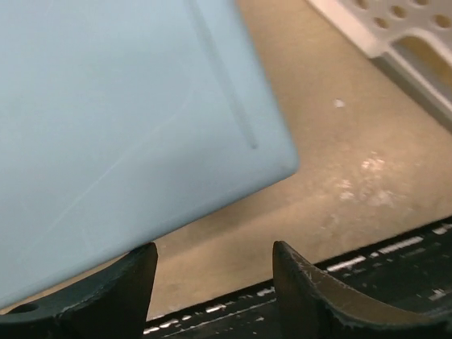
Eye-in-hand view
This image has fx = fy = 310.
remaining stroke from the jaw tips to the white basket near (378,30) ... 4 in
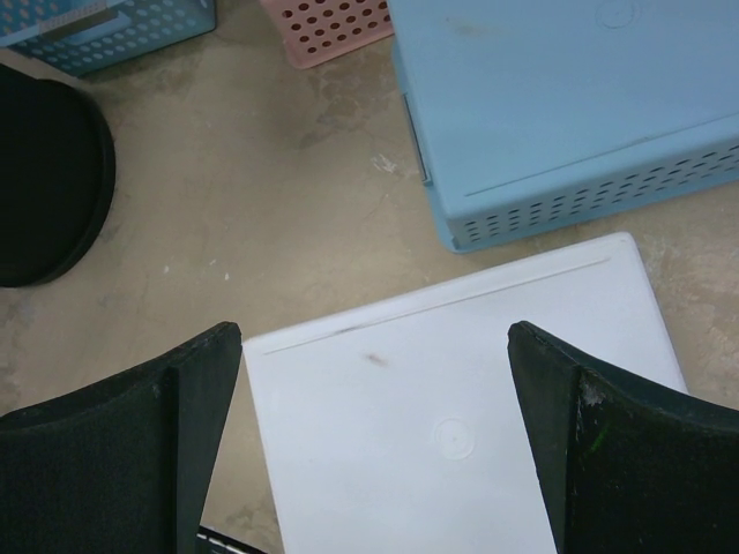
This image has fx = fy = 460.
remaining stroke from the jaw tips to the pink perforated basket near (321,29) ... 13 in
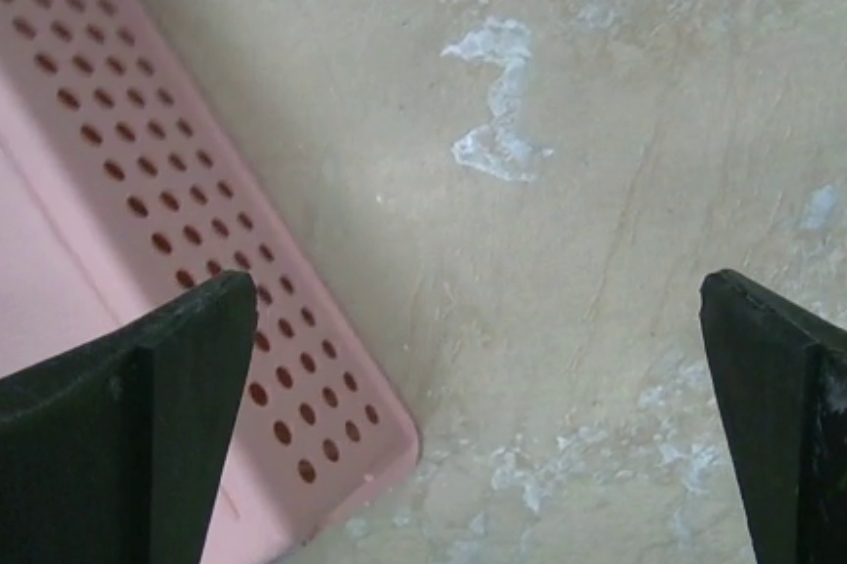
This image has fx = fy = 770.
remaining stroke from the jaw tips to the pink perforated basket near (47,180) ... 3 in
